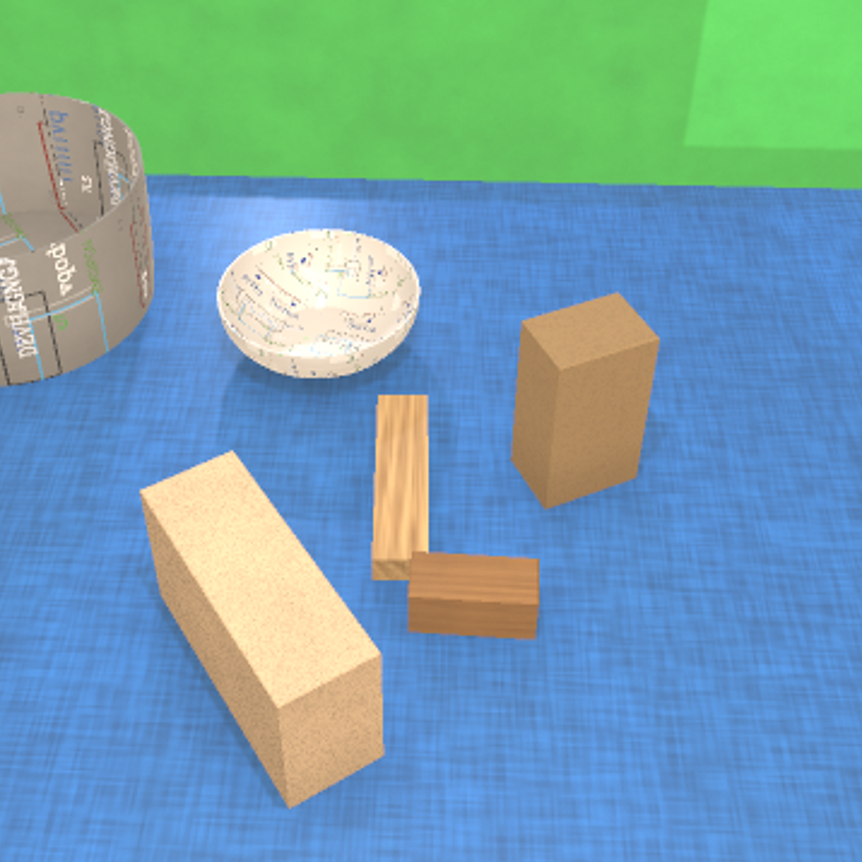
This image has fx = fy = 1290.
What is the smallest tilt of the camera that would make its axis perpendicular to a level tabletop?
roughly 45°
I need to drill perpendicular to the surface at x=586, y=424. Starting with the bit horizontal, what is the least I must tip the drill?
roughly 0°
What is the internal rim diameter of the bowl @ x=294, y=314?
roughly 5 in
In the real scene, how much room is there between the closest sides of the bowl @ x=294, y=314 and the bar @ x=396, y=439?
roughly 1 in
